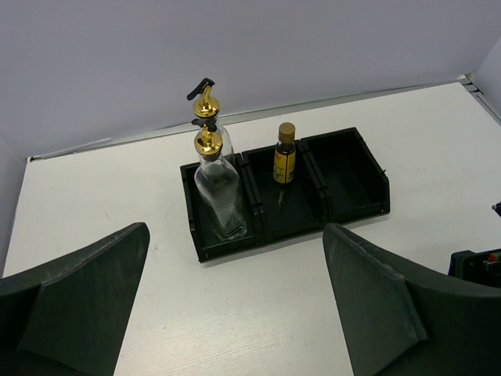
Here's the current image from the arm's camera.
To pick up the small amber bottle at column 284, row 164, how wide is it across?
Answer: Around 0.039 m
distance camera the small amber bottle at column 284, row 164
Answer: Around 0.580 m
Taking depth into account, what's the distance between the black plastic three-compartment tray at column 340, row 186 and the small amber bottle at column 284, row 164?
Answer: Around 0.141 m
